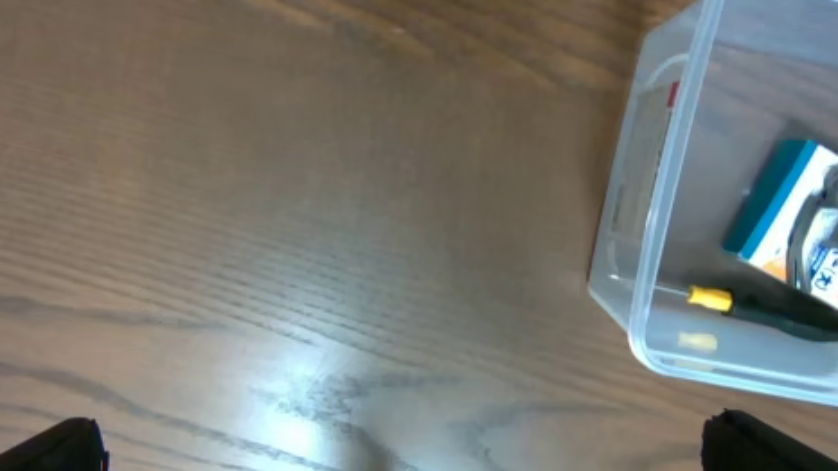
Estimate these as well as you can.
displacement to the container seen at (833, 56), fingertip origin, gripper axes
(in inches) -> Your fingertips get to the container if you move the hand 9.5 inches to the right, 0.6 inches up and 11.1 inches forward.
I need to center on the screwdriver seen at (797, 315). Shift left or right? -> For alignment with the screwdriver seen at (797, 315), the direction of travel is right.
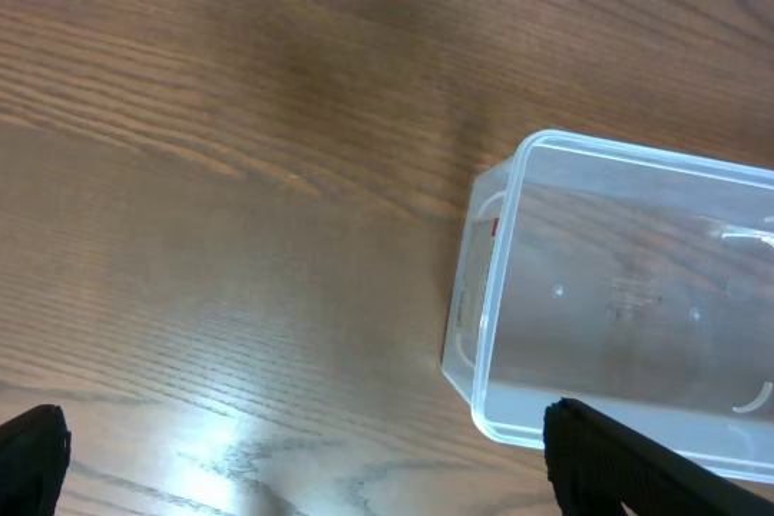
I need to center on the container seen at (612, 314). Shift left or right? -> For alignment with the container, the direction of travel is right.
